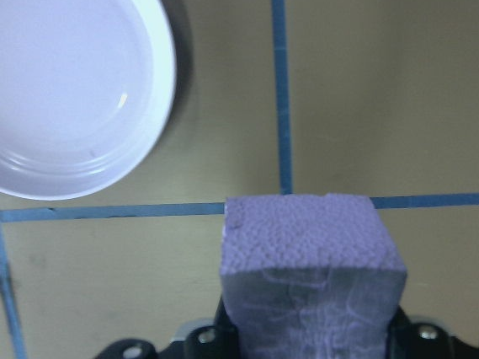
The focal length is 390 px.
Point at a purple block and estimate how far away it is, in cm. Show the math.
Location: (307, 270)
Edges: (220, 276), (407, 276)
Apparent size = 407 - 220 = 187 px
True size ≈ 5.5 cm
Depth = focal length * true size / apparent size = 390 * 5.5 / 187 = 11.5 cm
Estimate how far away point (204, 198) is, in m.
0.309
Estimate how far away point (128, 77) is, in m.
0.287
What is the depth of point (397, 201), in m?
0.308
